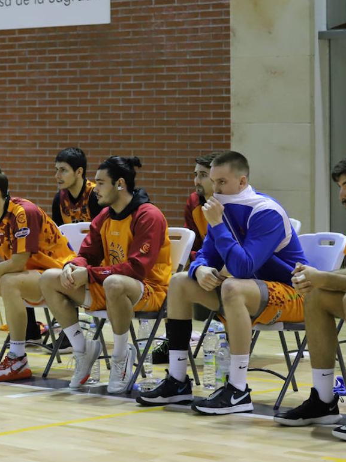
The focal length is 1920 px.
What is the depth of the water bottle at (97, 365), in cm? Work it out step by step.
Opposite edges: (96, 320), (93, 385)
Physical span ≈ 37.7 cm
Span in pixels = √((96 − 93)² + (385 − 320)²) = 65 px
Depth = focal length × physical span ÷ span in pixels = 1920 × 37.7 ÷ 65 = 1113.6 cm
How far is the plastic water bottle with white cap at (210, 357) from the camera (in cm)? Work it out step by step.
Opposite edges: (211, 324), (206, 390)
Physical span ≈ 37.8 cm
Span in pixels = √((211 − 206)² + (390 − 324)²) = 66 px
Depth = focal length × physical span ÷ span in pixels = 1920 × 37.8 ÷ 66 = 1099.6 cm
